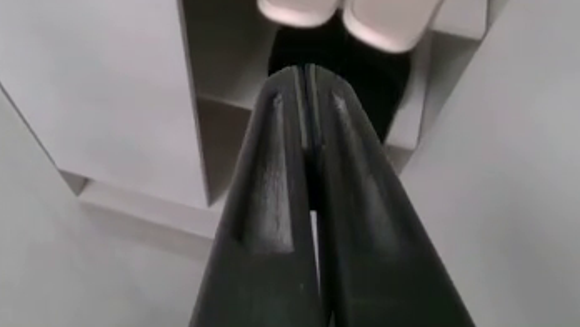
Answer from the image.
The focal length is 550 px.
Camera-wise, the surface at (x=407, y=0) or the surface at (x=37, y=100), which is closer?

The surface at (x=407, y=0)

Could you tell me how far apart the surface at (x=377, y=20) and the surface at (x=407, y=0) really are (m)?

Around 0.036 m

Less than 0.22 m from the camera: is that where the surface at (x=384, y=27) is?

No

